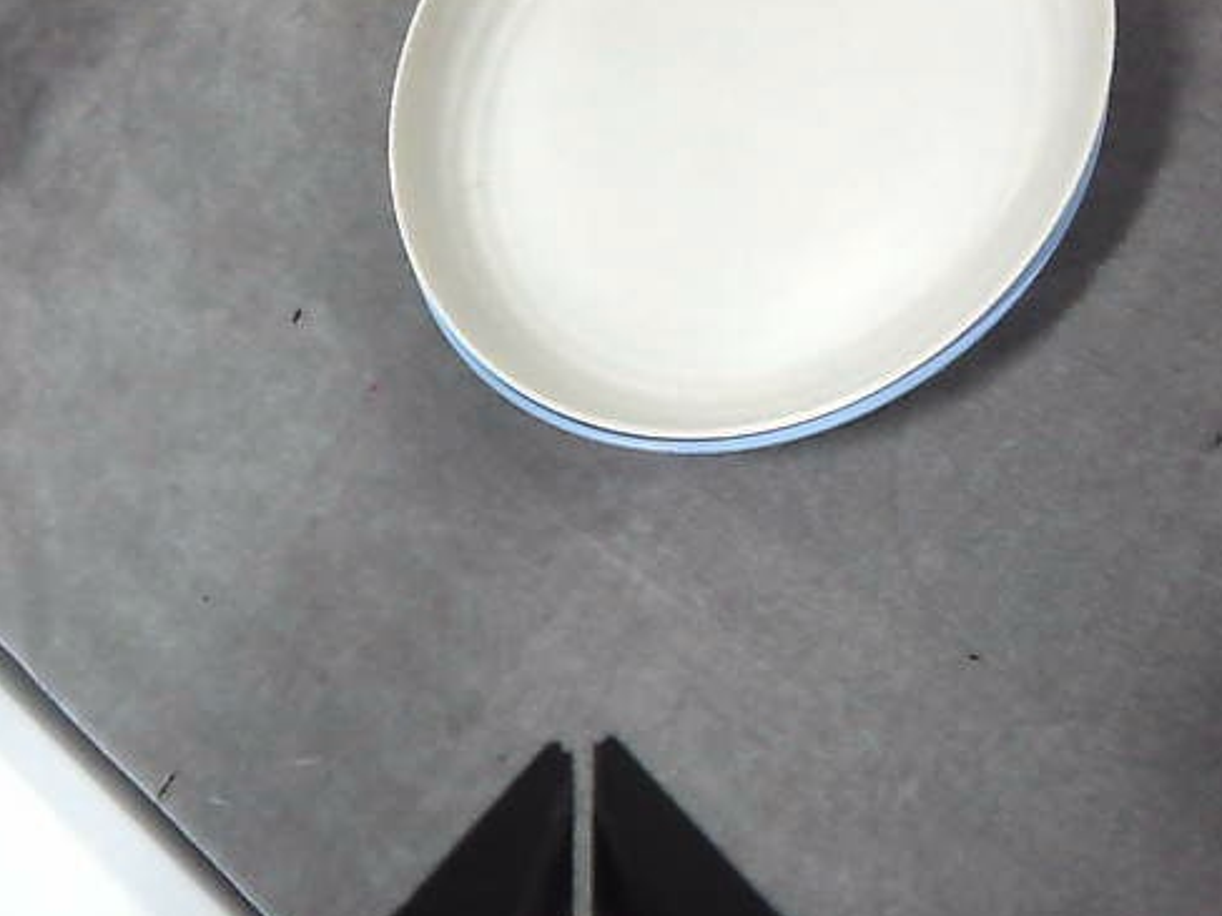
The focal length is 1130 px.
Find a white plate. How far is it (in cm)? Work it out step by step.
Pixel: (733, 164)
Opposite edges: (392, 178), (1085, 178)
Apparent span = 1085 − 392 = 693 px
Real span ≈ 19.9 cm
Depth = focal length × real span ÷ apparent span = 1130 × 19.9 ÷ 693 = 32.4 cm
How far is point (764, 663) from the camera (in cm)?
30.2
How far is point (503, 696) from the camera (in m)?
0.33
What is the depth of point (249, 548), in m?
0.37
